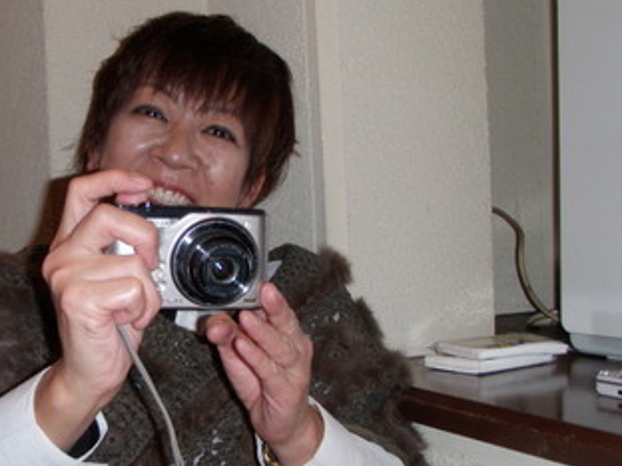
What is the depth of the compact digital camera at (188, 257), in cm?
73.3
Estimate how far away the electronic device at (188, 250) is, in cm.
73.3
